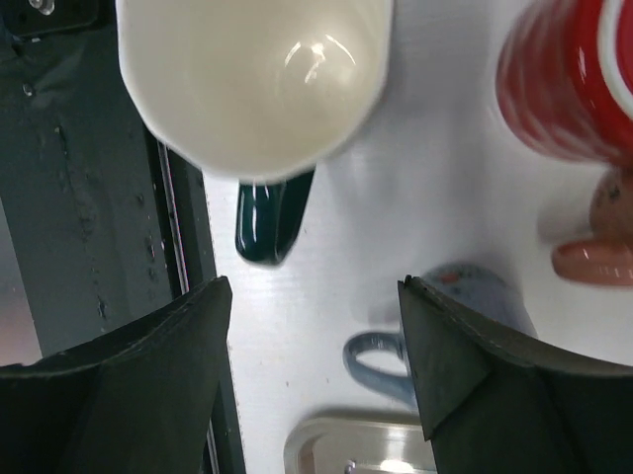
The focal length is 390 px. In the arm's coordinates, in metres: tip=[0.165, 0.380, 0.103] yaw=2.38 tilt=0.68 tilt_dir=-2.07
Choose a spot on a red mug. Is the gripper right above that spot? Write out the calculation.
Red mug: at (566, 61)
Going straight down, the gripper lands at: (345, 238)
Offset right in the picture ≈ 0.082 m
Offset up in the picture ≈ 0.079 m
Picture right, in the arm's axes = (cos(yaw), sin(yaw)) = (cos(2.38), sin(2.38)) = (-0.724, 0.690)
Picture up, in the arm's axes = (-sin(yaw), cos(yaw)) = (-0.690, -0.724)
Move = offset right × picture right + offset up × picture up = 0.082 × (-0.724, 0.690) + 0.079 × (-0.690, -0.724) = (-0.114, -0.001) m
New position = tip + move = (0.165, 0.380) + (-0.114, -0.001) = (0.051, 0.379) m
Distance to move = √((-0.114)² + (-0.001)²) = 0.114 m
Lined up (within 0.02 m)? 0.114 ≥ 0.02, so no
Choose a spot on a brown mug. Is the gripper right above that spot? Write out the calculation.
Brown mug: at (600, 259)
Going straight down, the gripper lands at: (345, 238)
Offset right in the picture ≈ 0.115 m
Offset up in the picture ≈ 0.007 m (measured parallel to the ground, though from here the point appears below the landing spot)
Picture right, in the arm's axes = (cos(yaw), sin(yaw)) = (cos(2.38), sin(2.38)) = (-0.724, 0.690)
Picture up, in the arm's axes = (-sin(yaw), cos(yaw)) = (-0.690, -0.724)
Move = offset right × picture right + offset up × picture up = 0.115 × (-0.724, 0.690) + 0.007 × (-0.690, -0.724) = (-0.088, 0.074) m
New position = tip + move = (0.165, 0.380) + (-0.088, 0.074) = (0.077, 0.454) m
Distance to move = √((-0.088)² + 0.074²) = 0.115 m
Lined up (within 0.02 m)? 0.115 ≥ 0.02, so no
